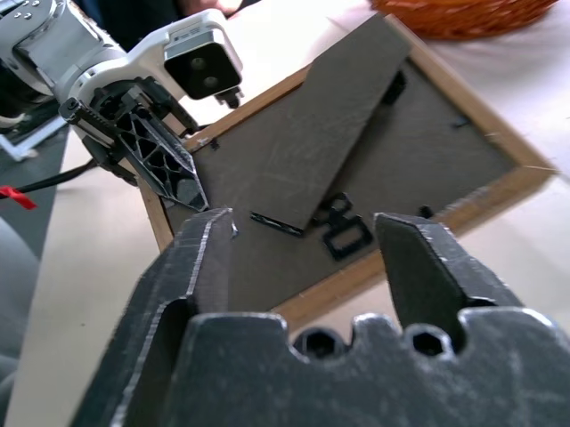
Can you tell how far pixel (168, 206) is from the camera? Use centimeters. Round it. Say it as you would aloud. twenty centimetres
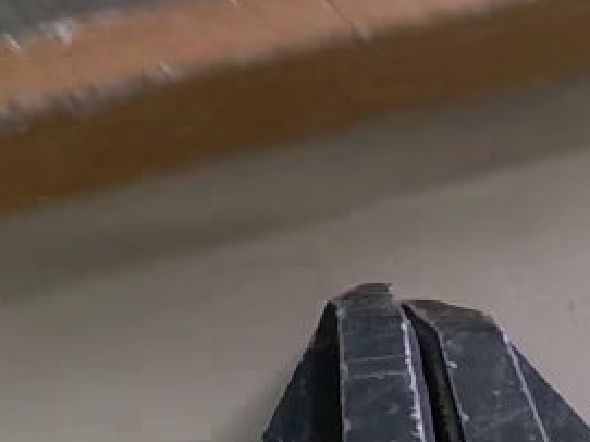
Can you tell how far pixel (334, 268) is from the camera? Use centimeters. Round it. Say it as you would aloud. twelve centimetres
